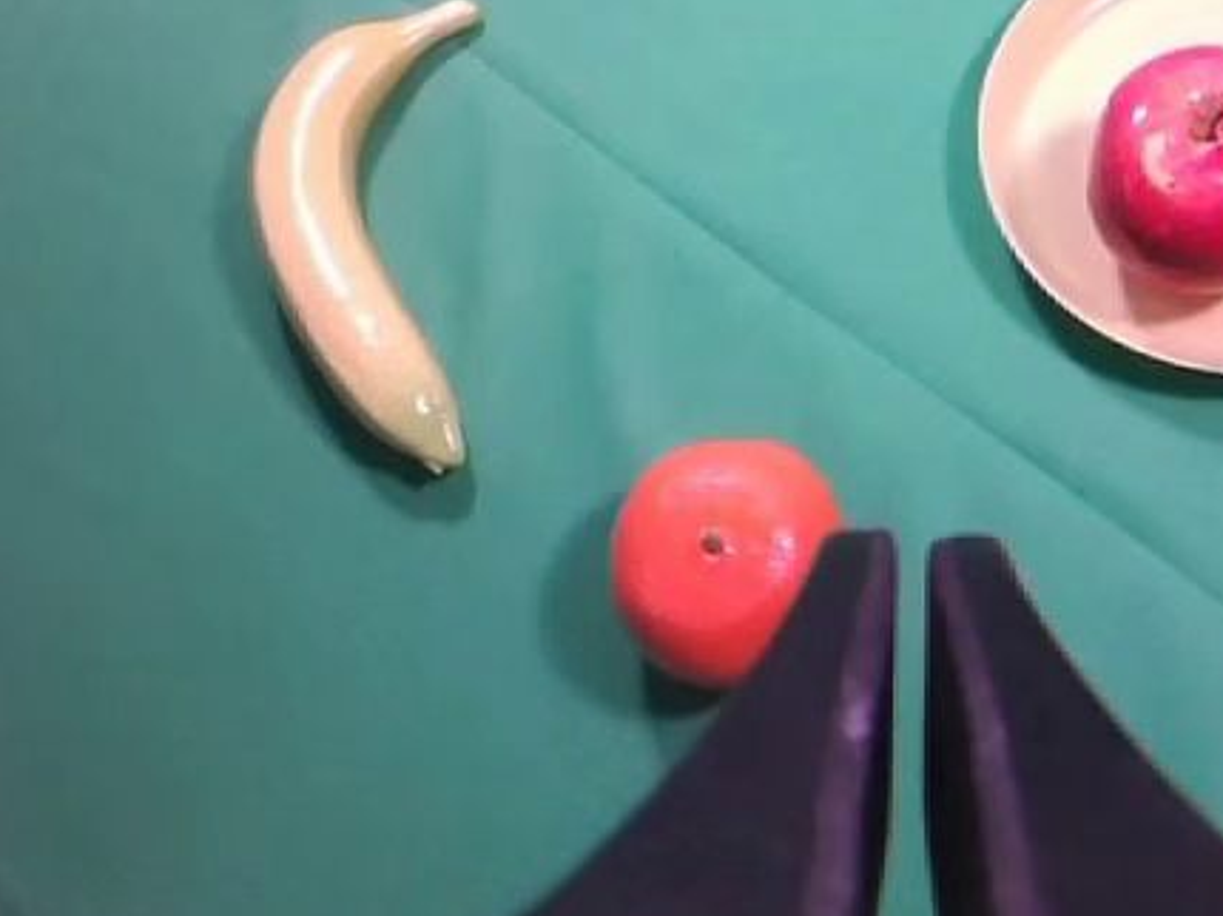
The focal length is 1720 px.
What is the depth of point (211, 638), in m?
0.509
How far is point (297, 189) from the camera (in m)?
0.525
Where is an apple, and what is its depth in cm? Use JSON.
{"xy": [1207, 137], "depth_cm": 46.4}
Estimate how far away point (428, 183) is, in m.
0.552
